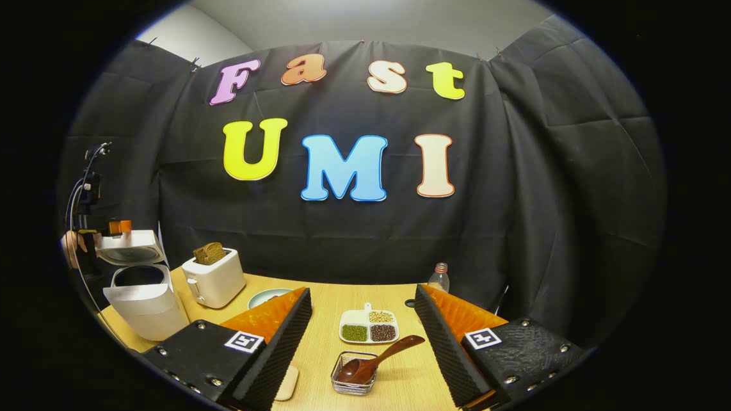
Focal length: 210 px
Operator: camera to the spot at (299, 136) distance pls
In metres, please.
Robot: Roughly 0.814 metres from the viewpoint.
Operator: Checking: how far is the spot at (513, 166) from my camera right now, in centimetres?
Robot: Depth: 76.5 centimetres.
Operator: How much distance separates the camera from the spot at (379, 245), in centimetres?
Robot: 85.6 centimetres from the camera.
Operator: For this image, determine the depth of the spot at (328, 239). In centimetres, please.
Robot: 84.8 centimetres.
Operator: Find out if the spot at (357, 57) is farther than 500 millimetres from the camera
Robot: Yes
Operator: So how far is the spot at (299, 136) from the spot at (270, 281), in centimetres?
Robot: 69.6 centimetres or so.
